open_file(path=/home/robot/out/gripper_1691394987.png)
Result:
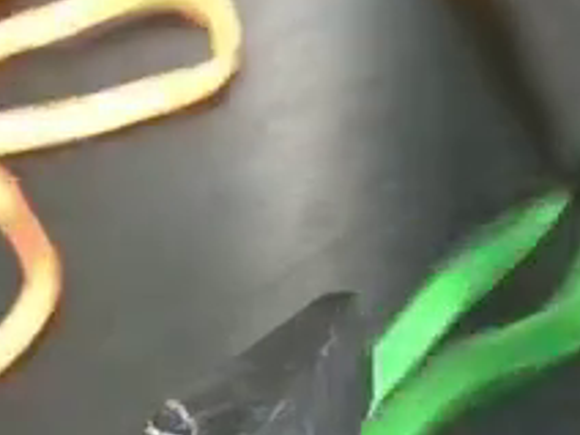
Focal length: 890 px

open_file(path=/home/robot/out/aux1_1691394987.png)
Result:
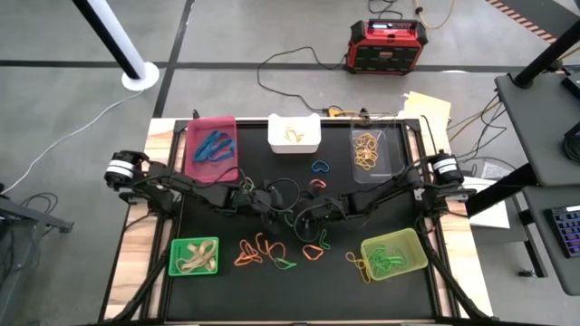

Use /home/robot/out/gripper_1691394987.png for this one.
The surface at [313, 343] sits nine centimetres from the camera.
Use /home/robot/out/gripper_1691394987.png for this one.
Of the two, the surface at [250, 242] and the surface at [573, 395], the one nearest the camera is the surface at [573, 395].
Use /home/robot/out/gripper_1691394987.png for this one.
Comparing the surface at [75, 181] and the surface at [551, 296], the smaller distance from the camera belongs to the surface at [551, 296].
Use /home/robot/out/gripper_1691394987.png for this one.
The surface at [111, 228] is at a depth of nineteen centimetres.
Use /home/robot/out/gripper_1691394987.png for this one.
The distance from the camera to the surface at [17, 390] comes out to seventeen centimetres.
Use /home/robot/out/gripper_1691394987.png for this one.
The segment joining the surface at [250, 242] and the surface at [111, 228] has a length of three centimetres.
